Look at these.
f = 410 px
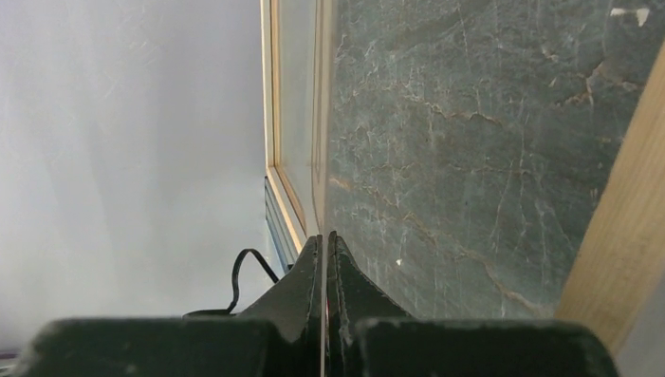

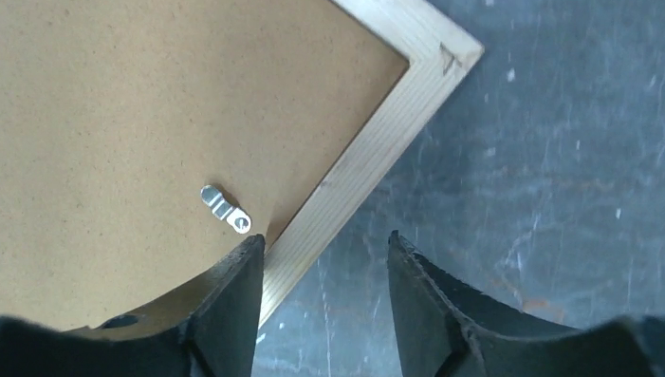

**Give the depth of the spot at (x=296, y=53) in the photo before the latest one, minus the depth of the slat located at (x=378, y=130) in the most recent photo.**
23.6 cm

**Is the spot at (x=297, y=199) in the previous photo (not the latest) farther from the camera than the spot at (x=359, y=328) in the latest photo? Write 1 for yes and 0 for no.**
1

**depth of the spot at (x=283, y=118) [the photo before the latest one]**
46.6 cm

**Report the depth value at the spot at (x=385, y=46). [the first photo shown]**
20.6 cm

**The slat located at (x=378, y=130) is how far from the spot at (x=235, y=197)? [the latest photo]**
5.9 cm

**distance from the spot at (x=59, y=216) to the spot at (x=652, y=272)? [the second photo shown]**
23.4 cm

